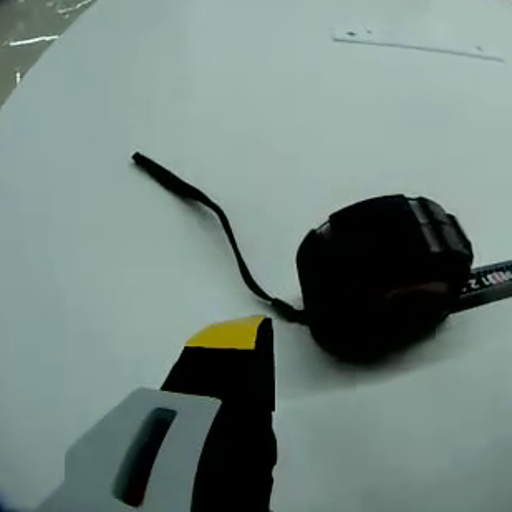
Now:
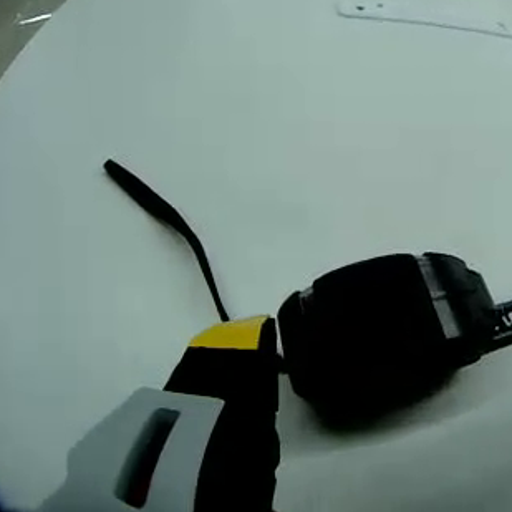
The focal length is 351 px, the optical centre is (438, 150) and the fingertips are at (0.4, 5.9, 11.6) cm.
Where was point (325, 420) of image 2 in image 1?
[335, 358]
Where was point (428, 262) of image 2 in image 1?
[427, 220]
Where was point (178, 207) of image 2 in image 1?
[203, 191]
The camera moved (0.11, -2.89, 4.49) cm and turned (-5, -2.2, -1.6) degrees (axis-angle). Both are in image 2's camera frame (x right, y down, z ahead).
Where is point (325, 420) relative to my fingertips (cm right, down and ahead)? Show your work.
Match in image 1: (335, 358)
Lens distortion: too large to triangulate
Depth by eye ≈ 12.6 cm
Right of the camera ≈ -5.4 cm
Down from the camera ≈ 13.0 cm
From the fingertips = (right, down, depth) - fingertips = (-5.4, 13.0, 12.6) - (0.4, 5.9, 11.6) = (-5.8, 7.1, 1.0) cm
Between the fingers? no
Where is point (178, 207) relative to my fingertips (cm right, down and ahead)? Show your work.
Match in image 1: (203, 191)
Lens distortion: too large to triangulate
Depth by eye ≈ 17.4 cm
Right of the camera ≈ -16.3 cm
Down from the camera ≈ 3.6 cm
From the fingertips = (right, down, depth) - fingertips = (-16.3, 3.6, 17.4) - (0.4, 5.9, 11.6) = (-16.7, -2.3, 5.8) cm
Between the fingers? no
